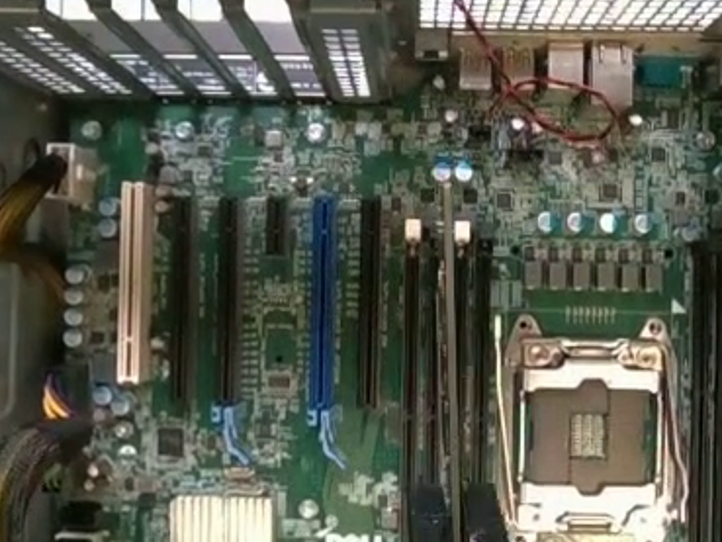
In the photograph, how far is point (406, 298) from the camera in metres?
0.333

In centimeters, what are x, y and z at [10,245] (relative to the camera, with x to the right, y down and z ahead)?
(-12.9, -0.9, 28.7)

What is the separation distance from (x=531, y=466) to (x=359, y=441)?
0.247 ft

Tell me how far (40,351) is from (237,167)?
0.381ft

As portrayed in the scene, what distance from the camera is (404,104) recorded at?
34.1 centimetres

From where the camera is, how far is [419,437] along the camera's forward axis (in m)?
0.332

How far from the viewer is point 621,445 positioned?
1.072 ft

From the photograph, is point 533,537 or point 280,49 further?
point 533,537

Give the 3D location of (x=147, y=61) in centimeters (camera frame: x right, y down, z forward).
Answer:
(-7.9, -7.8, 29.1)

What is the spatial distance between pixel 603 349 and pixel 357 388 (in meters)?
0.108

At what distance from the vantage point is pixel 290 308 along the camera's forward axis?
1.117ft

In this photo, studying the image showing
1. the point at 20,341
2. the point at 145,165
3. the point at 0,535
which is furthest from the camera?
the point at 145,165

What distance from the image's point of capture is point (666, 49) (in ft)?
1.032

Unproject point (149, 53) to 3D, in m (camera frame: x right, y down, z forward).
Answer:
(-0.076, -0.078, 0.280)

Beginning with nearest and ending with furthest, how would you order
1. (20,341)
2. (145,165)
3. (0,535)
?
(0,535) → (20,341) → (145,165)

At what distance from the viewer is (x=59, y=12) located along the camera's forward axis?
243 millimetres

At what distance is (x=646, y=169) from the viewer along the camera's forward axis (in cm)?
33.3

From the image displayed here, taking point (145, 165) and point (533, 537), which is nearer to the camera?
point (533, 537)

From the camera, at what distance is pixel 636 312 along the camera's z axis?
1.083ft

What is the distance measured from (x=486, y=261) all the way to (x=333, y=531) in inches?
5.33

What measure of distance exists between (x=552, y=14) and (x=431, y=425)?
17.3cm

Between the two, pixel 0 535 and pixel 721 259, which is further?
pixel 721 259

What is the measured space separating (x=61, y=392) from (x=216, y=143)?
12.4 centimetres
